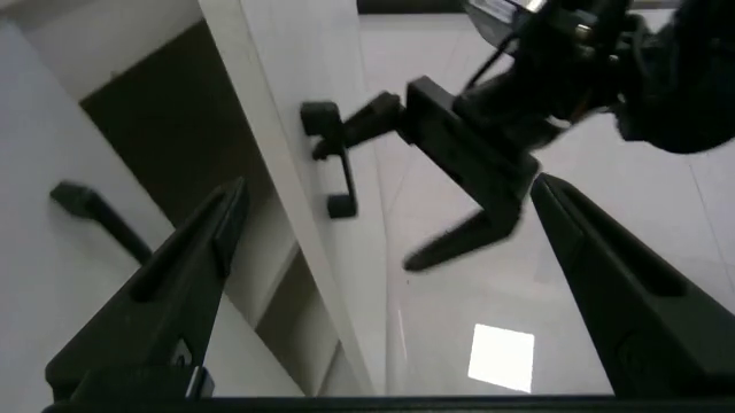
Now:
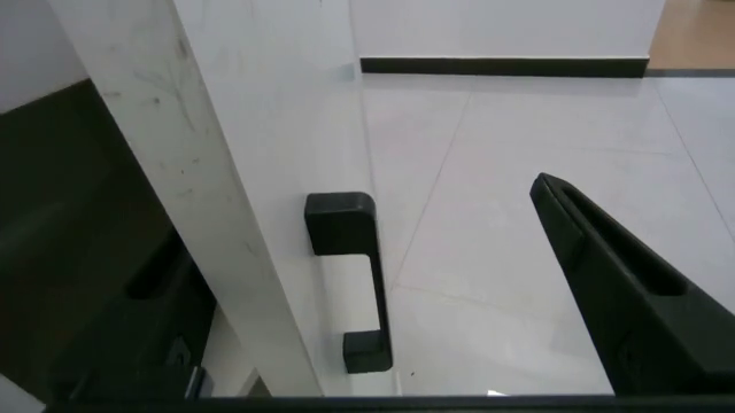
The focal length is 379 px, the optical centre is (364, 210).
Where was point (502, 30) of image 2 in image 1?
out of view
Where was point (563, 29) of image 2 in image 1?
out of view
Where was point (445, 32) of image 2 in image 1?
out of view
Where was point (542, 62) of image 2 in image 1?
out of view
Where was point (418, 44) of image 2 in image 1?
out of view
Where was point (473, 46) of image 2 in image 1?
out of view
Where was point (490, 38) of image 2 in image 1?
out of view
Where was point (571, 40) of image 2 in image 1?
out of view
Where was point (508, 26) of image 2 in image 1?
out of view
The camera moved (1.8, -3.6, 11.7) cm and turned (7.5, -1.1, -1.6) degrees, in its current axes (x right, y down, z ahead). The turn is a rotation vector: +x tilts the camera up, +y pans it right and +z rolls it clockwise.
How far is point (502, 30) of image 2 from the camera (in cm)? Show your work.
Same point in image 1: out of view, so can't triangulate
Estimated depth ≈ 146.2 cm
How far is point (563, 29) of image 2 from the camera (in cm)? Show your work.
Same point in image 1: out of view, so can't triangulate
Estimated depth ≈ 141.0 cm
